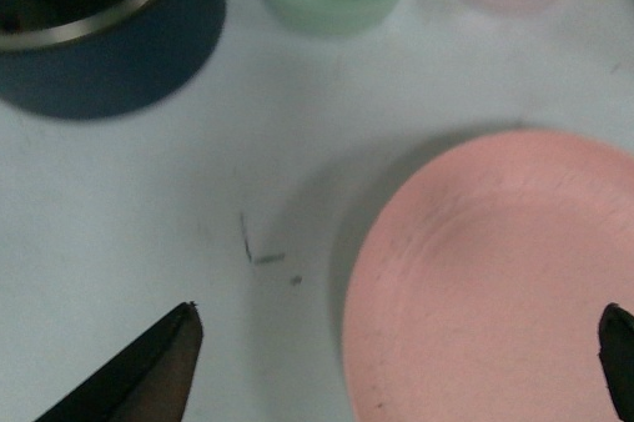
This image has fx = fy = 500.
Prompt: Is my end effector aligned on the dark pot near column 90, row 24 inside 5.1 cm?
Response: nope

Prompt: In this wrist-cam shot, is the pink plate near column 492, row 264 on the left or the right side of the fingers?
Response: right

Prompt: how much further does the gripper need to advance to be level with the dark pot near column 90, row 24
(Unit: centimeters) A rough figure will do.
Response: 15 cm

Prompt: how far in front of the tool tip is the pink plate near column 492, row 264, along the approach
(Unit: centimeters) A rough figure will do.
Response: 14 cm

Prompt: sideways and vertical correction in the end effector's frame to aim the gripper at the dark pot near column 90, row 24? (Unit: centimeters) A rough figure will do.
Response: 12 cm left and 3 cm up

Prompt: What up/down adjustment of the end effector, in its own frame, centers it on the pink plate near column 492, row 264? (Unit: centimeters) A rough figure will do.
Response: 10 cm down

